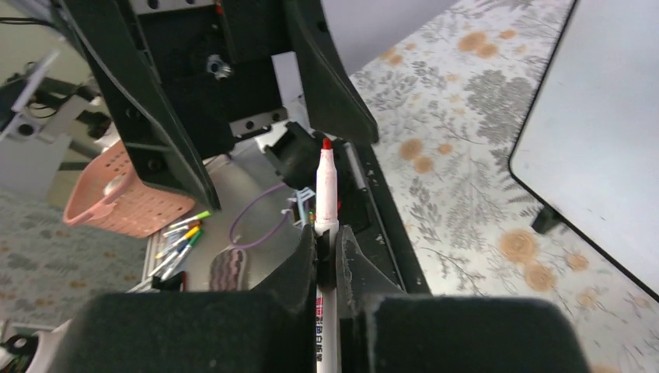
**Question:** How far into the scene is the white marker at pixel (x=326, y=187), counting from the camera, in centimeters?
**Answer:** ~13.1 centimeters

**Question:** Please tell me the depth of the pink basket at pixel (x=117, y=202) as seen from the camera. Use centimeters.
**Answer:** ~69.5 centimeters

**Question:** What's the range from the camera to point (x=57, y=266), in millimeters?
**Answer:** ~1733 millimeters

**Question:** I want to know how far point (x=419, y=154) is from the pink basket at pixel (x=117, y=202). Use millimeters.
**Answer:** ~614 millimeters

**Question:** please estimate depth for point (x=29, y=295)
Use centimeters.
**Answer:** ~156.5 centimeters

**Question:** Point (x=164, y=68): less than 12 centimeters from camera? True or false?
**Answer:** false

